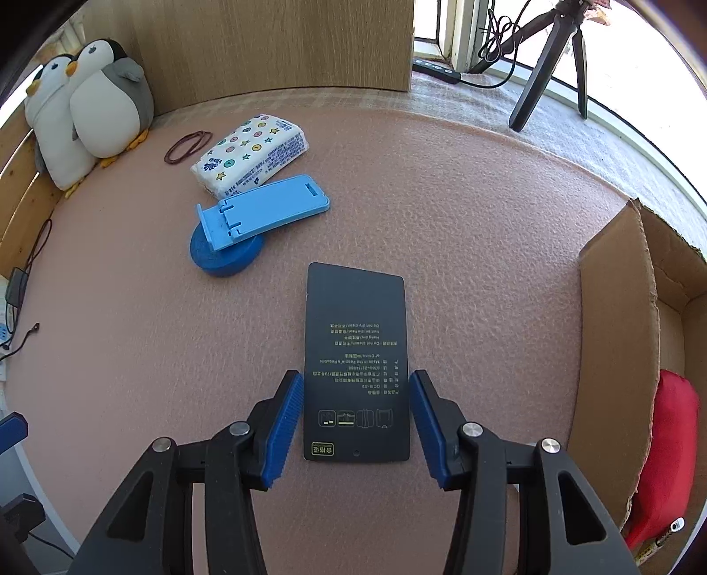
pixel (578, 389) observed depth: 11 cm
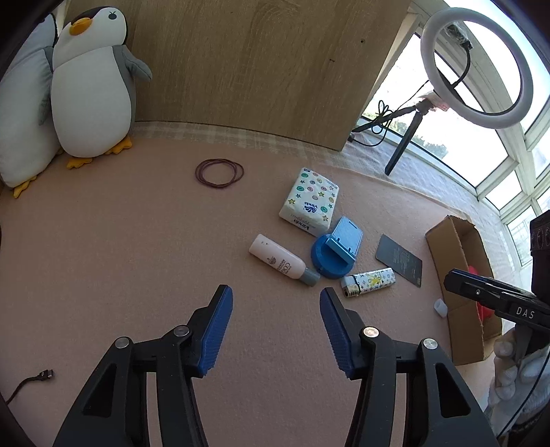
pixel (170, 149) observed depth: 24 cm
